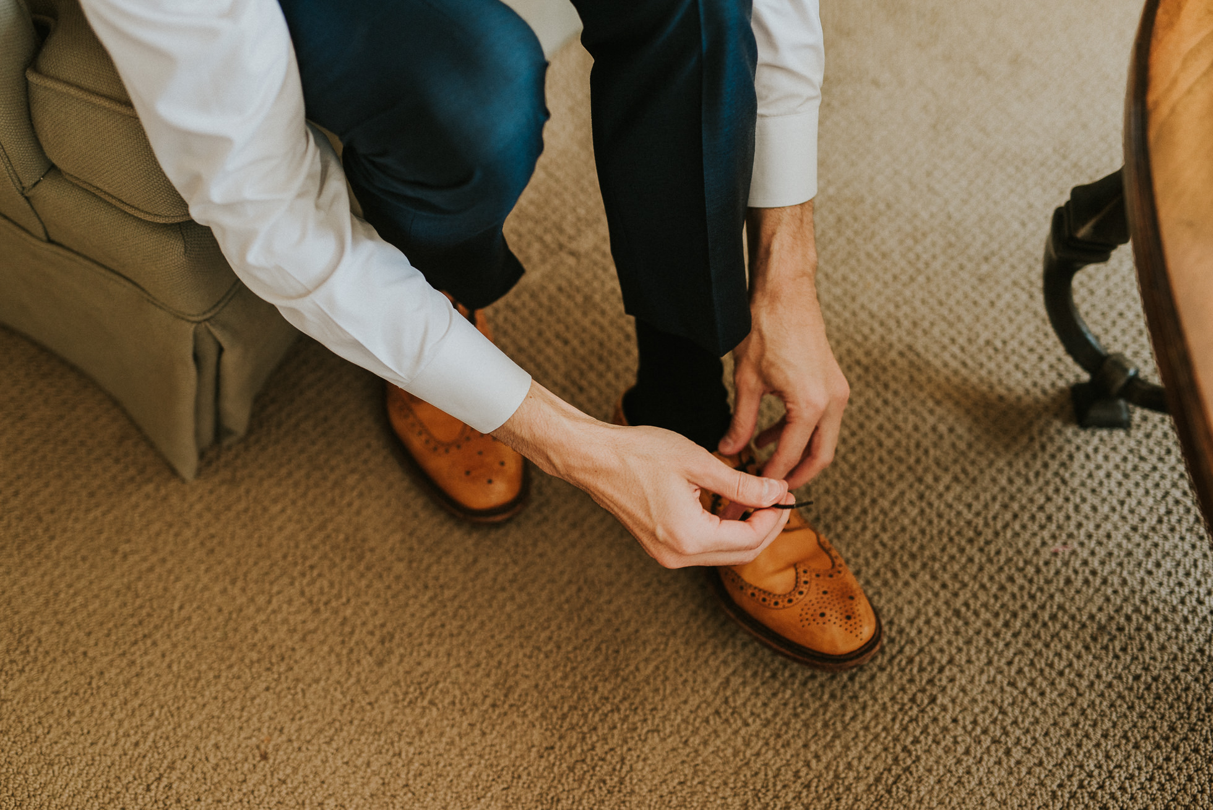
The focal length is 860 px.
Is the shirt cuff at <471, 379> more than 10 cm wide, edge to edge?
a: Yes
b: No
b
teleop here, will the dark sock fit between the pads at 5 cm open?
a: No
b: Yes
a
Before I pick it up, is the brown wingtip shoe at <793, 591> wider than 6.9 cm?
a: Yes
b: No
a
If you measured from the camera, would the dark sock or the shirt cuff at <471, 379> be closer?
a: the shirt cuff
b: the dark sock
a
